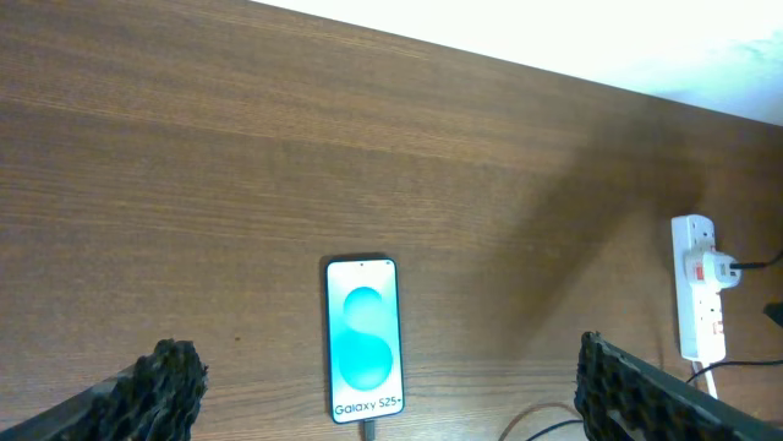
Measured from the fingertips, the phone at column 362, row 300 is 31.8 centimeters away.
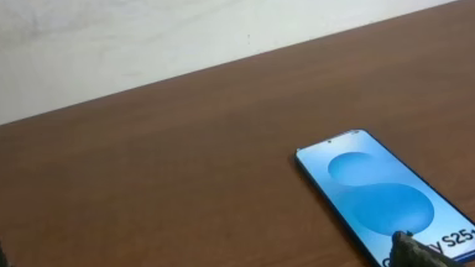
Measured from the fingertips, the phone is 25.9 centimeters away.
